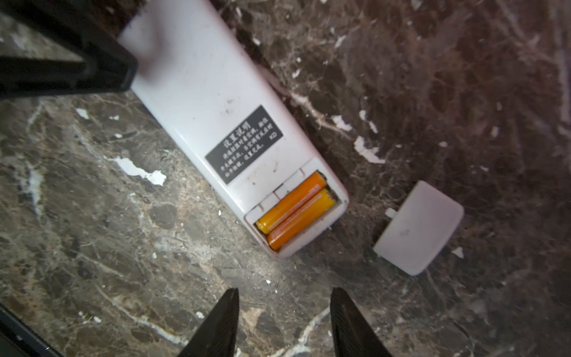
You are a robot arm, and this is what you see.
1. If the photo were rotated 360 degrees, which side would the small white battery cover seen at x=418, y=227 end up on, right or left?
Right.
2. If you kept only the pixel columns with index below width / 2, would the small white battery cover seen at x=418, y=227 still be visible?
No.
